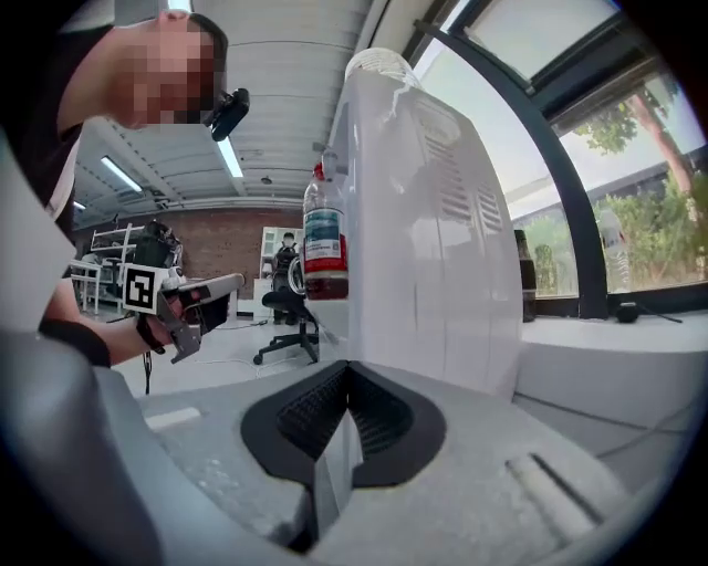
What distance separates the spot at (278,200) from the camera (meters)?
3.363m
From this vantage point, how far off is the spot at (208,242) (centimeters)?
324.1cm
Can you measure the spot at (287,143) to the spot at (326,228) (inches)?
122.4in
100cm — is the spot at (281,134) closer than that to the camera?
Nope
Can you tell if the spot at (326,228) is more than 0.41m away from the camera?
Nope
